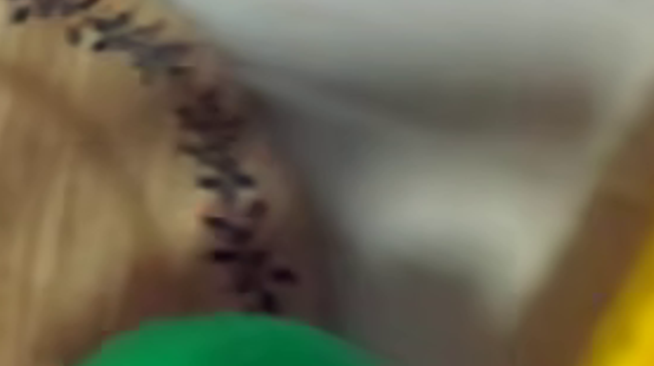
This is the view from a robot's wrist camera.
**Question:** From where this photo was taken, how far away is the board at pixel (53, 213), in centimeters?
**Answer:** 30.6 cm or so.

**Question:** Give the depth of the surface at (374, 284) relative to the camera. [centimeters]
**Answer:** The depth is 30.8 cm.

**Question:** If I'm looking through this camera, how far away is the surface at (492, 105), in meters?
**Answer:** Maybe 0.315 m.

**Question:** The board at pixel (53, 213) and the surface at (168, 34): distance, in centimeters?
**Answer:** About 7.3 cm apart.

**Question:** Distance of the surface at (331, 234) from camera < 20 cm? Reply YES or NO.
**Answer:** NO

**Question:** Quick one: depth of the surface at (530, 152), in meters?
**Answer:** Looks like 0.313 m.

